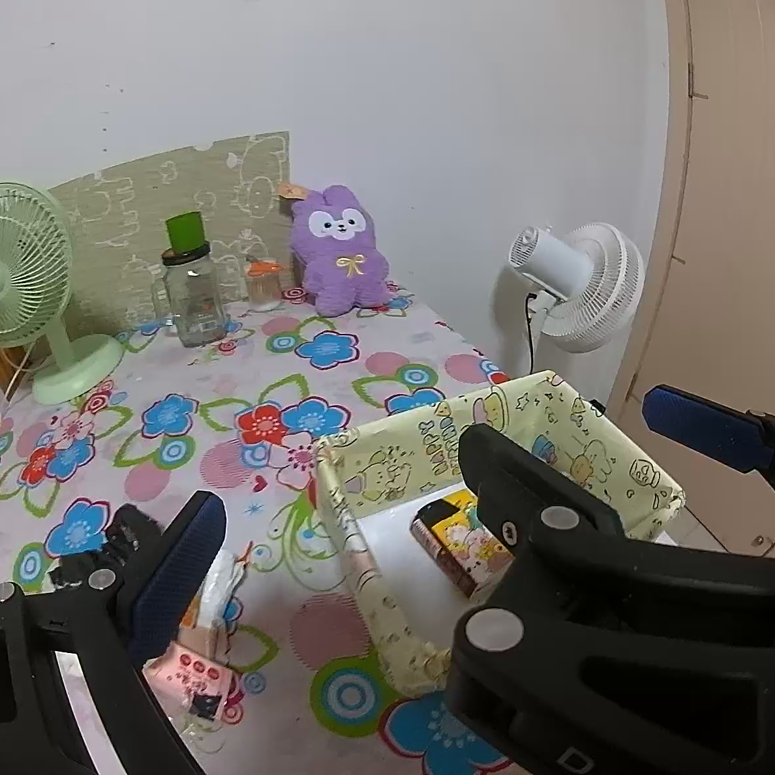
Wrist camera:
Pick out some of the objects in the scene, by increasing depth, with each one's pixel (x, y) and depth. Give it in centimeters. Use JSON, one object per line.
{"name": "pink snack packet", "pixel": [201, 685], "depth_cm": 18.3}
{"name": "purple plush toy", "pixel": [334, 237], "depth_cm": 57.7}
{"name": "clear cup", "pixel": [262, 278], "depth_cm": 58.5}
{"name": "white electric fan", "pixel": [591, 278], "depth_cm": 70.0}

